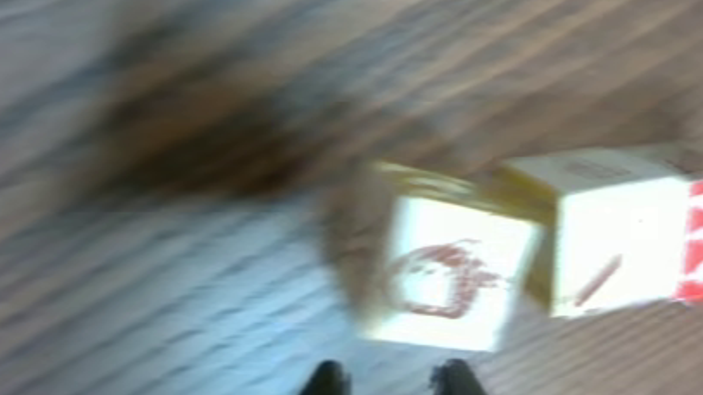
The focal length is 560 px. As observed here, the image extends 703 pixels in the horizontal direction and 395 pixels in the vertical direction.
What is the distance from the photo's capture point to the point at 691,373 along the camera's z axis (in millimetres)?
181

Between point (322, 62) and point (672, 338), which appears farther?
point (672, 338)

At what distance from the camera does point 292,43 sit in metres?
0.118

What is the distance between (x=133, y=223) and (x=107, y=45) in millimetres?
37

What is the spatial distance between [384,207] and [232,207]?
36 mm

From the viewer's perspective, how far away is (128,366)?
0.132 metres

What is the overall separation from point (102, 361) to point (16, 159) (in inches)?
1.92

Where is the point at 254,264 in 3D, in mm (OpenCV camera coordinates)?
(-22, 16, 132)

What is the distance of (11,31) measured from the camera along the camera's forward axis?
0.106 m

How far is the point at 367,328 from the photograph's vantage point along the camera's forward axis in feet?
0.364

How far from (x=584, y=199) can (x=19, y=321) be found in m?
0.122

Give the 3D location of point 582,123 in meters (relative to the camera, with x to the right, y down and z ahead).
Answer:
(0.060, -0.019, 0.141)

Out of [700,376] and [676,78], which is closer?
[676,78]

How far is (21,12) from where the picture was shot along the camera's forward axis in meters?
0.105

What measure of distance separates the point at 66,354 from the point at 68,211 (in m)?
0.034

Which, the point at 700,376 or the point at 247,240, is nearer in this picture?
the point at 247,240

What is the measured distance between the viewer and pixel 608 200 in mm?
115

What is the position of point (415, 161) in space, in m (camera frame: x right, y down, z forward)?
(0.015, -0.009, 0.133)

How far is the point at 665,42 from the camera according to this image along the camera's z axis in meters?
0.140

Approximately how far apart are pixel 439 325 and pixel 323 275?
3.5 centimetres

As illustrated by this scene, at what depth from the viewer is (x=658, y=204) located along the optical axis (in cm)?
11.8

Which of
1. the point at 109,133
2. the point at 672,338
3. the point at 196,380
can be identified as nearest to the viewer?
the point at 109,133

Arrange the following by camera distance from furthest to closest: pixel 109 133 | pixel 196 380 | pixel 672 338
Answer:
1. pixel 672 338
2. pixel 196 380
3. pixel 109 133
